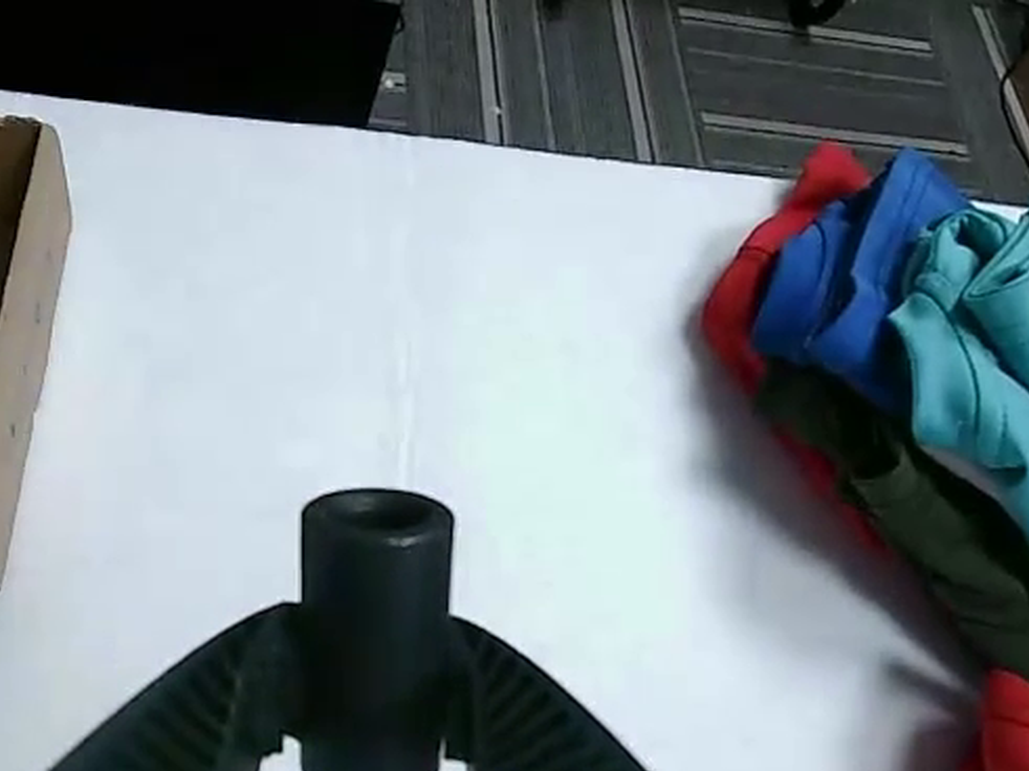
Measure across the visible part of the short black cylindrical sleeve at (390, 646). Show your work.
Real size: about 2.2 cm
Edge pixels: (305, 642), (456, 650)
Size in pixels = sqrt((456 - 305)^2 + (650 - 642)^2) = 151 px
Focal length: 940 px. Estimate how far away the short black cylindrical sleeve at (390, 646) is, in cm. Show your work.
Depth = focal length * real size / size in pixels = 940 * 2.2 / 151 = 13.7 cm
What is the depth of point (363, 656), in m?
0.126
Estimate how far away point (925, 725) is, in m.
0.339
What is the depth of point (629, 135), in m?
1.418
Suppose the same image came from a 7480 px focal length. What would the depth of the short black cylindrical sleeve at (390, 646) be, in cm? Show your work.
Depth = focal length * real size / size in pixels = 7480 * 2.2 / 151 = 109.0 cm
